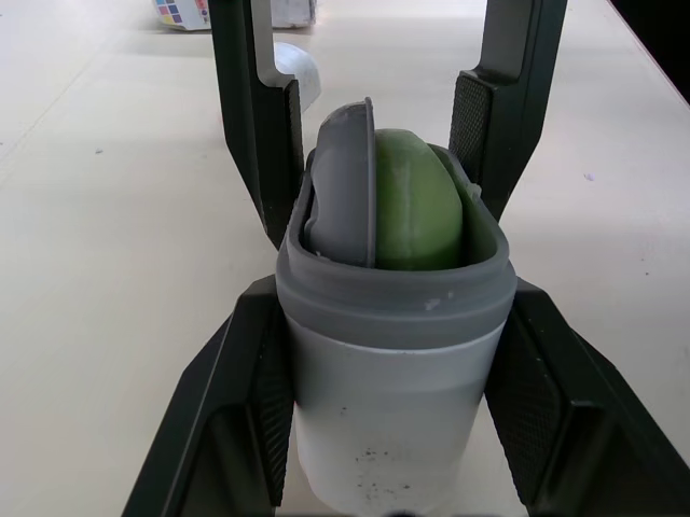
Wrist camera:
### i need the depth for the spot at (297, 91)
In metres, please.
0.088

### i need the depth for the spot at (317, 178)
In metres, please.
0.071

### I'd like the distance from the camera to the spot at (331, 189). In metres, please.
0.068

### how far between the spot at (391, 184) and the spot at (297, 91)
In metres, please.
0.035

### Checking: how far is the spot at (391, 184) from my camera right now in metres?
0.067

